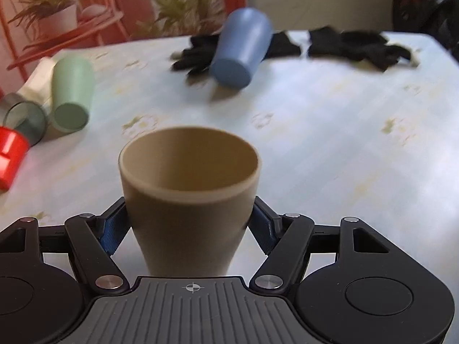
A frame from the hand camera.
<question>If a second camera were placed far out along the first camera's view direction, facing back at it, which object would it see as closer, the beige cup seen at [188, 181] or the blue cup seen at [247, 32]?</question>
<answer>The blue cup</answer>
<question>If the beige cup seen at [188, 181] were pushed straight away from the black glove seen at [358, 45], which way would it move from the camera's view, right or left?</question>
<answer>Left</answer>
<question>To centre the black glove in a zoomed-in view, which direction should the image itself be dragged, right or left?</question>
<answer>Left</answer>
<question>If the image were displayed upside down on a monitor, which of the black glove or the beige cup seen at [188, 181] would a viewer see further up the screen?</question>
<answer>The beige cup</answer>
